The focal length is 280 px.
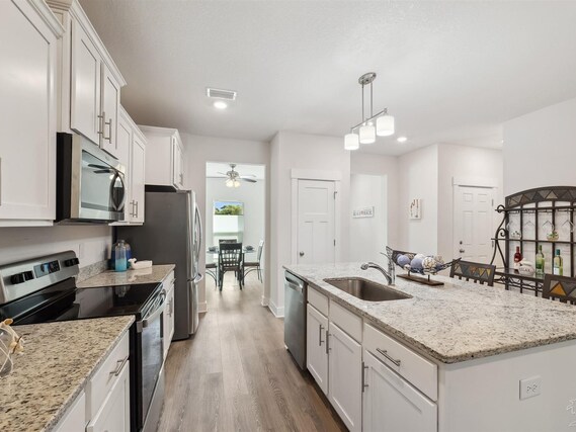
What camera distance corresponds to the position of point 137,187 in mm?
2742

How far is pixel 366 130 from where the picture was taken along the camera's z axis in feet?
7.44

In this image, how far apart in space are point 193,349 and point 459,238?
4.23m

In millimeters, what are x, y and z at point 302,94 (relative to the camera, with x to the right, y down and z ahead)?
(150, -1238, 2873)

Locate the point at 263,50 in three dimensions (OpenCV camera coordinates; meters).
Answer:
(-0.18, -1.25, 2.13)

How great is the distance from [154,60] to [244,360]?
2753 mm

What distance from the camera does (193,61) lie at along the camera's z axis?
2.30 meters

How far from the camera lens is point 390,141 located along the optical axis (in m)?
4.50

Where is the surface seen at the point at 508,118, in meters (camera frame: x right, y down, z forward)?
(2.78, -1.22, 3.44)

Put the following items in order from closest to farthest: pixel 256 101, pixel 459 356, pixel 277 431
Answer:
pixel 459 356 < pixel 277 431 < pixel 256 101

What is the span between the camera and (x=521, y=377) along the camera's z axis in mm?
1075

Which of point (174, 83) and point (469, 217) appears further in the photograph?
point (469, 217)

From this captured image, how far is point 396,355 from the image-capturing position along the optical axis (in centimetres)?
123

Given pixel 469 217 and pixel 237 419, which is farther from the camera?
pixel 469 217

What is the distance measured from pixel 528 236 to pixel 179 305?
13.7 feet

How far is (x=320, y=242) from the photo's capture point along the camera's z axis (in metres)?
4.24

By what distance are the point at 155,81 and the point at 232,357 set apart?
272cm

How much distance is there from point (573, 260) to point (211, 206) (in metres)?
7.06

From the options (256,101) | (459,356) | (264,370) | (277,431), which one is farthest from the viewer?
(256,101)

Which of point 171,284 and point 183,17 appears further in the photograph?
point 171,284

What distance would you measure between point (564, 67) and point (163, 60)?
333 cm

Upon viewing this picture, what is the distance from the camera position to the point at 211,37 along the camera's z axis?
2013 millimetres

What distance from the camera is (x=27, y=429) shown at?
634 millimetres
